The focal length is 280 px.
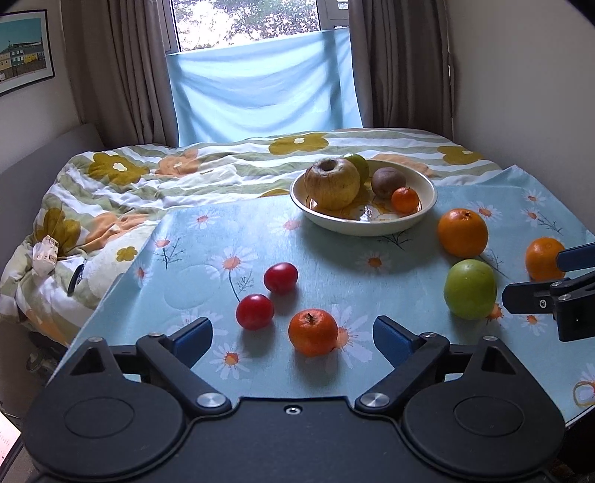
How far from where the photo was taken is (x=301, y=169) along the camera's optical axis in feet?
3.141

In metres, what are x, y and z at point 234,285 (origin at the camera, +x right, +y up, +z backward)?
(-0.063, -0.030, -0.289)

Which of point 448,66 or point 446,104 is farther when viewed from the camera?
point 446,104

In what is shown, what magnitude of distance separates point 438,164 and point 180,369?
42.91 inches

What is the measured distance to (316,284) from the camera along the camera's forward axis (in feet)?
0.908

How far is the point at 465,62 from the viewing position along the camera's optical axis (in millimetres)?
938

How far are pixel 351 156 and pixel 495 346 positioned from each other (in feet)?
1.173

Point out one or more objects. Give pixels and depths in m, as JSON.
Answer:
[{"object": "daisy-print cloth", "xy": [208, 260], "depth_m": 0.329}, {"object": "small tangerine", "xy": [313, 331], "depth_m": 0.202}]

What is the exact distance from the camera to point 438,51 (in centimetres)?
104.0

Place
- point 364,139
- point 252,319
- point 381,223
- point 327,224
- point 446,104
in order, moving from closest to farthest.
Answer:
point 252,319 → point 381,223 → point 327,224 → point 364,139 → point 446,104

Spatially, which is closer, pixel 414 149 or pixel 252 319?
pixel 252 319

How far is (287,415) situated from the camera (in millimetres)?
58

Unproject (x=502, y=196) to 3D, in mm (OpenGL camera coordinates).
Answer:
(358, 105, -366)

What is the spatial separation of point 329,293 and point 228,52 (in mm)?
1635

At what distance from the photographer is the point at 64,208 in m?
0.805

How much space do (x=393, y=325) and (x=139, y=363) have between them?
110 mm

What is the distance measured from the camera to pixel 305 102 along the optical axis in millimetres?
1475

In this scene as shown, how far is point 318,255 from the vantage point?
0.310 meters
